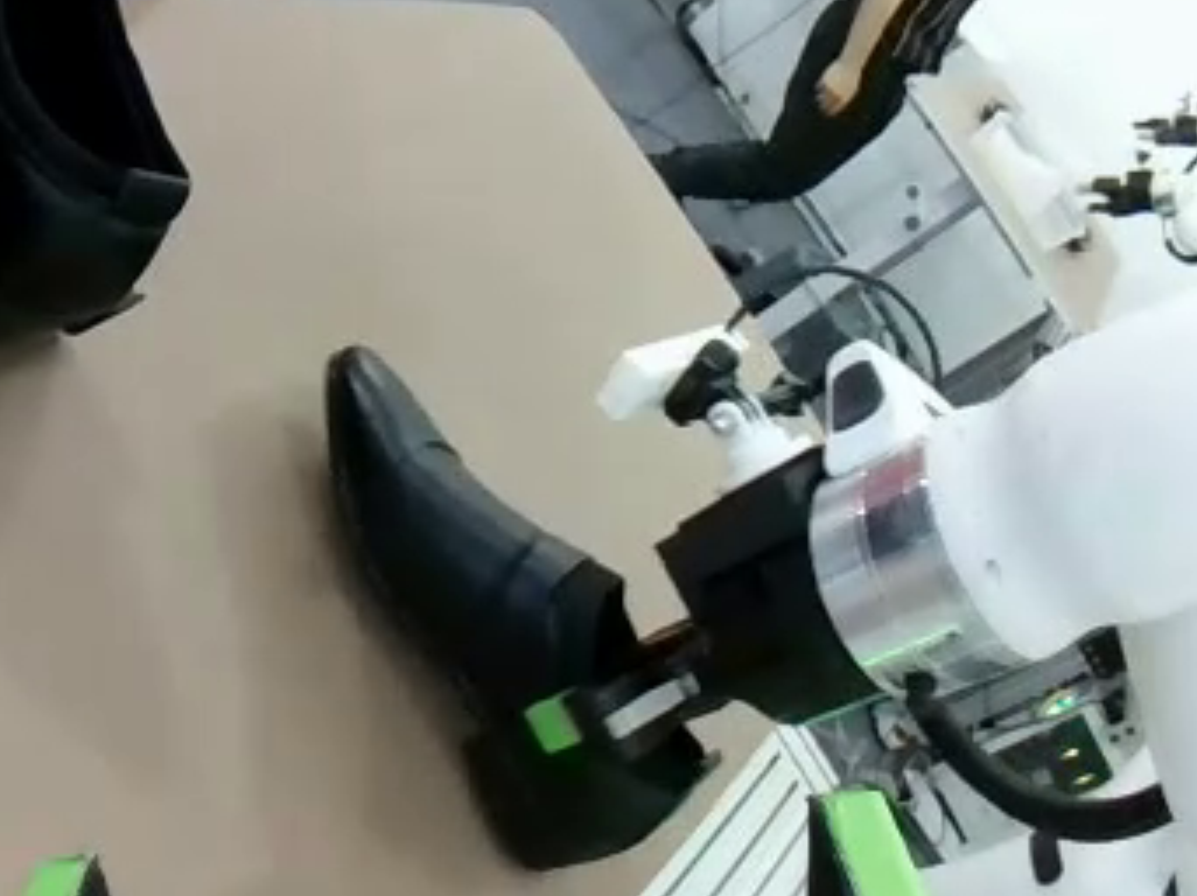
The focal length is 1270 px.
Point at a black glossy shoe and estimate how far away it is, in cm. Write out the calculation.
Location: (505, 607)
Endpoints: (381, 359), (627, 846)
Apparent span = √((627 - 381)² + (846 - 359)²) = 546 px
True span ≈ 25.9 cm
Distance from the camera = focal length × true span / apparent span = 1270 × 25.9 / 546 = 60.2 cm
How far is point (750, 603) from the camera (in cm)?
43.2
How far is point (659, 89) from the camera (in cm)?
419.7
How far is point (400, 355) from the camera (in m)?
0.724
